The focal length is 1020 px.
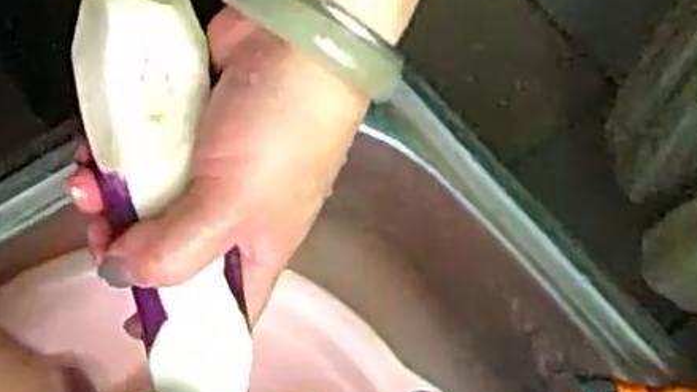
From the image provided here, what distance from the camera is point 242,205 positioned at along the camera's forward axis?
0.332m

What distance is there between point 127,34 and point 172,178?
0.172 ft

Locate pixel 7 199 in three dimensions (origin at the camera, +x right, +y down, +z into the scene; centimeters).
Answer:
(-16.3, 0.1, 47.2)

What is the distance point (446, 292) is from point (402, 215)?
5.1cm

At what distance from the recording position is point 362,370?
517mm

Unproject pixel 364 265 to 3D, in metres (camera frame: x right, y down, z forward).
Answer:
(0.008, 0.040, 0.598)

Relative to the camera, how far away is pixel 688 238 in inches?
34.67

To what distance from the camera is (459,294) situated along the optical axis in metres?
0.594

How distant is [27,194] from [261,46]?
19.3cm

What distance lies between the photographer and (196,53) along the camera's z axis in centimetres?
35.4

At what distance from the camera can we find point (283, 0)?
334 millimetres

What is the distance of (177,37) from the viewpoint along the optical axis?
35.3cm

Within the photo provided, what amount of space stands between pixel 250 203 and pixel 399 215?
0.274m

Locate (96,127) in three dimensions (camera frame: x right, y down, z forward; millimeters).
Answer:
(-88, -24, 347)

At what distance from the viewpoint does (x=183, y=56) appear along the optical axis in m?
0.352

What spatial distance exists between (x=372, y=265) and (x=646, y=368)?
17.3 cm

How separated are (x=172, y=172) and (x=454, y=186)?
0.655ft

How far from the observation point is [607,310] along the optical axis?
0.488 meters
